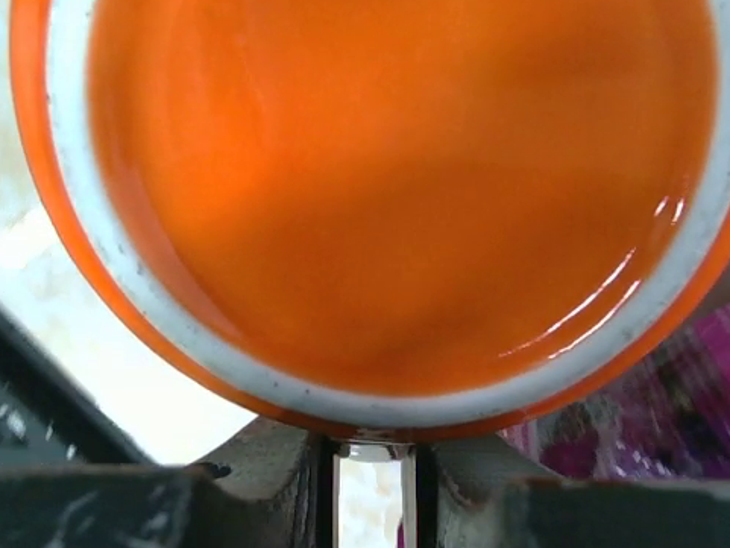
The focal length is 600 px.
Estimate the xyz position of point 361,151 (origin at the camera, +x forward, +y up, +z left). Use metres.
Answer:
(0.073, 0.015, 0.000)

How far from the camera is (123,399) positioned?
203mm

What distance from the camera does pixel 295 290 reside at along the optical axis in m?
0.08

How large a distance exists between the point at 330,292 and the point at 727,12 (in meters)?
0.06

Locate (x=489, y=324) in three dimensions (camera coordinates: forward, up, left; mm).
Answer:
(80, -7, -17)

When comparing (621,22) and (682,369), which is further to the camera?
(682,369)

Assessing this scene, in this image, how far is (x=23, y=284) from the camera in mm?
186

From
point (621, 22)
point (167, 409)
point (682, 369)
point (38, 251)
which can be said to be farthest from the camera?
point (167, 409)

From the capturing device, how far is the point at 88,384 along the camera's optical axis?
201 mm

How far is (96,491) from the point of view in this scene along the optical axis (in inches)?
1.36

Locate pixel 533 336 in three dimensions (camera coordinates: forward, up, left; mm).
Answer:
(80, -8, -23)

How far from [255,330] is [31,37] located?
4.3 cm

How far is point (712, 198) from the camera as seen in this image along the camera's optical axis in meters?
0.07

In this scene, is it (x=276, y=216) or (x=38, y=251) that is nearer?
(x=276, y=216)

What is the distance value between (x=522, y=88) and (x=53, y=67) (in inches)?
2.11

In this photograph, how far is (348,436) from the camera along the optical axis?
0.285ft

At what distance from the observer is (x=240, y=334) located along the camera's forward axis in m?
0.08

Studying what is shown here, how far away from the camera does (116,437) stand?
211 millimetres

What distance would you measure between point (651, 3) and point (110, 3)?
0.06 meters

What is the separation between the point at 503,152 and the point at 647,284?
26mm

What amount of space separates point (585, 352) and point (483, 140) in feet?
0.10

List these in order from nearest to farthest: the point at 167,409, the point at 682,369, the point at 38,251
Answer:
the point at 682,369
the point at 38,251
the point at 167,409

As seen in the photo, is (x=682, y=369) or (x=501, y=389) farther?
(x=682, y=369)
